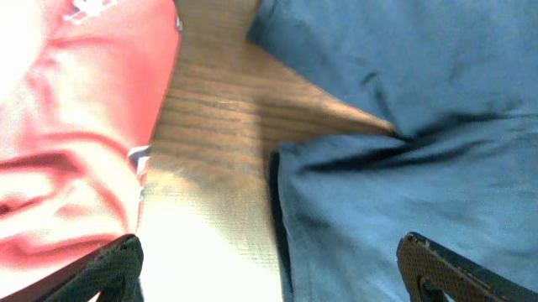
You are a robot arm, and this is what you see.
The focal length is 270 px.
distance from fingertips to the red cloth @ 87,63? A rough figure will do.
17cm
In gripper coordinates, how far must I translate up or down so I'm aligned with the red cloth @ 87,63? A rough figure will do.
5cm up
